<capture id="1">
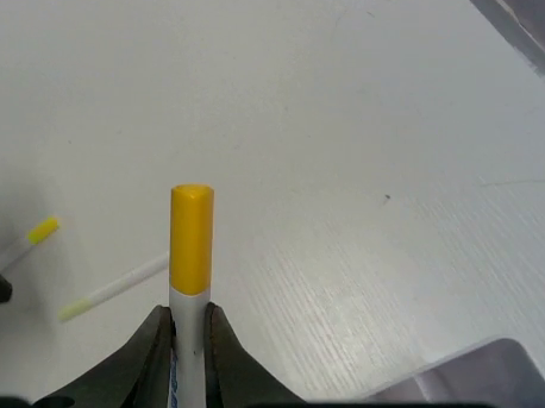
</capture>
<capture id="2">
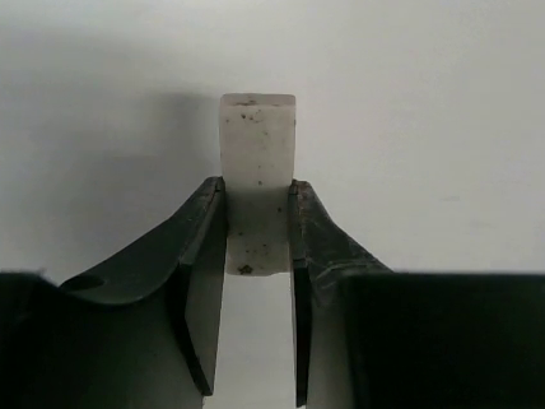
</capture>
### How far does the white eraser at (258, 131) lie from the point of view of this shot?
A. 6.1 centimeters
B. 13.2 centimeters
B

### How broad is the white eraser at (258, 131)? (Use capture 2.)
1.8 centimeters

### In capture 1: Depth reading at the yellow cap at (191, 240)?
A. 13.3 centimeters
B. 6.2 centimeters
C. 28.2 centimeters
A

